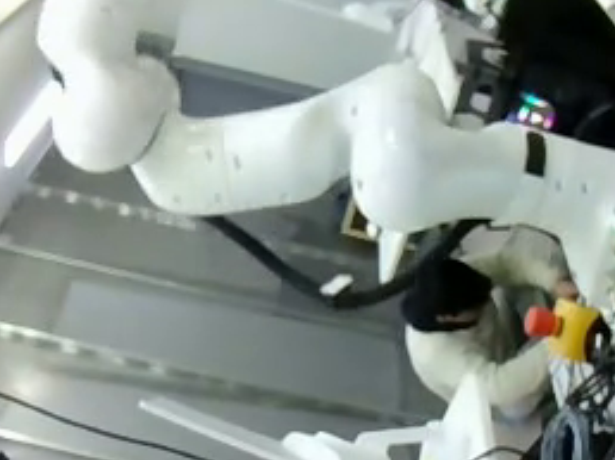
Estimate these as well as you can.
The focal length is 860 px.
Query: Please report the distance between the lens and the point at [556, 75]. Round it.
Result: 2.42 m
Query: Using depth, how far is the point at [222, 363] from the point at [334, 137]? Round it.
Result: 3.61 m
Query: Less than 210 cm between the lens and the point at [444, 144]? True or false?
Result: true
